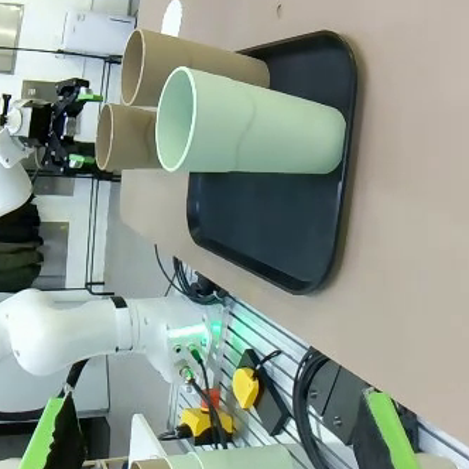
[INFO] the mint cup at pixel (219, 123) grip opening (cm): 7
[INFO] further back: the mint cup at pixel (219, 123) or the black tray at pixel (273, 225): black tray
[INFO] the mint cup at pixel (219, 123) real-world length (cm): 17
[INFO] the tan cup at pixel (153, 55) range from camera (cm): 49
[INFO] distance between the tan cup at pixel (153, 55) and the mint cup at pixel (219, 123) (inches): 6
